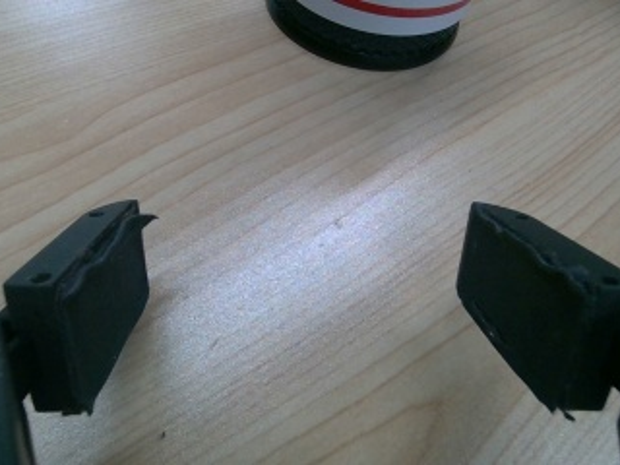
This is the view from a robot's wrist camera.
Is the spot at <390, 103> at a shallower depth than the spot at <148, 212>? True or false? Answer: false
From the spot at <390, 103>, how far is the cup at <371, 30> (centimeters)? Number only. Answer: 2.7
distance camera the spot at <514, 188>
In centimeters, please. Number only. Answer: 14.8
What's the depth of the cup at <371, 30> in this frame (centimeters)? Number only. Answer: 15.1
Give me the depth of the spot at <593, 140>. In centimeters, please. Number only. Answer: 16.6
